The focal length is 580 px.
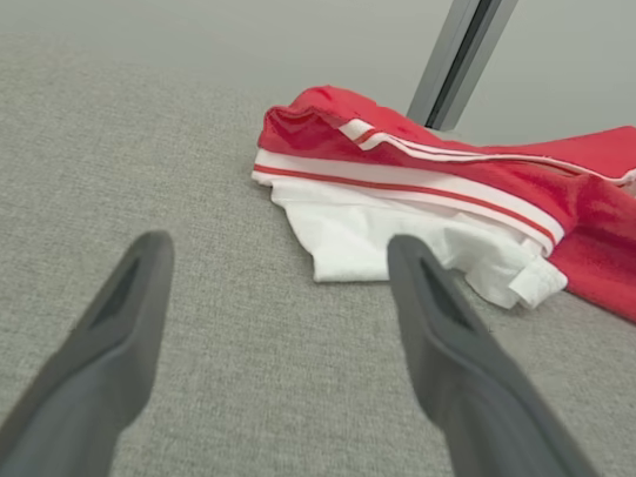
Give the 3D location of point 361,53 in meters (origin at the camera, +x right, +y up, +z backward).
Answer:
(0.052, 0.222, -0.685)

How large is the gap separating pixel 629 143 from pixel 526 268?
156 millimetres

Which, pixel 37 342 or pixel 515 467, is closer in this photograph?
pixel 515 467

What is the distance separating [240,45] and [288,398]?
56.1cm

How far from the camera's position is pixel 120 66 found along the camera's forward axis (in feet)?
1.21

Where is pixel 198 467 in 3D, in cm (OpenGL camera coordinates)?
(-3.5, -6.7, -17.2)

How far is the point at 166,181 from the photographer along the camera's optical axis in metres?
0.27

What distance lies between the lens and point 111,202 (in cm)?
25.1

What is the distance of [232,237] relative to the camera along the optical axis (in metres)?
0.25

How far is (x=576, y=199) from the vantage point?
285 mm

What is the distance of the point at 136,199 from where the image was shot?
256mm

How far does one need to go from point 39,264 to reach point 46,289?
0.01 meters

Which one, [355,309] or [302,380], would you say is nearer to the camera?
[302,380]

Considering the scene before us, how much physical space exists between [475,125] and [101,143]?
0.57 m

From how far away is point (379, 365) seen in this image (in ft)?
0.71

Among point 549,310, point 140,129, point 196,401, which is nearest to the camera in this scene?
point 196,401

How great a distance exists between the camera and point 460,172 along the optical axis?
0.921 ft

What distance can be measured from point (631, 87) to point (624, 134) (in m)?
0.42

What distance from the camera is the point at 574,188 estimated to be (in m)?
0.28

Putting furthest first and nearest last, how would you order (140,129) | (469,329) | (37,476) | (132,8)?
(132,8)
(140,129)
(469,329)
(37,476)

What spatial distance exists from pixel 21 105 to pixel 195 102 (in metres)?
0.10

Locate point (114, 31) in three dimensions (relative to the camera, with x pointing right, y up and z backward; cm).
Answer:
(-24.0, 24.5, -66.2)

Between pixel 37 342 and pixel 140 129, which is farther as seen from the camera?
pixel 140 129
